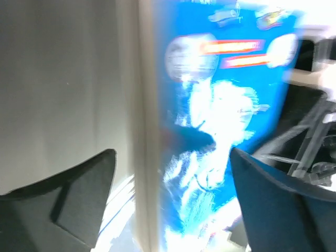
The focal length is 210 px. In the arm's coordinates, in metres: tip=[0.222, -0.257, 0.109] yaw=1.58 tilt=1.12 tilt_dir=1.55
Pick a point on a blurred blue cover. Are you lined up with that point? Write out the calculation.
Blurred blue cover: pixel (225, 105)
Spot straight below the gripper: (72, 111)
Error right in the picture ≈ 0.034 m
Error up in the picture ≈ 0.029 m
Picture right, in the arm's axes = (cos(yaw), sin(yaw)) = (cos(1.58), sin(1.58)) = (-0.009, 1.000)
Picture up, in the arm's axes = (-sin(yaw), cos(yaw)) = (-1.000, -0.009)
Move = error right · picture right + error up · picture up = 0.034 · (-0.009, 1.000) + 0.029 · (-1.000, -0.009) = (-0.029, 0.034) m
New position = tip + move = (0.222, -0.257) + (-0.029, 0.034) = (0.193, -0.223) m
Length of the move = √((-0.029)² + 0.034²) = 0.045 m
Lined up (within 0.02 m)? 0.045 ≥ 0.02, so no
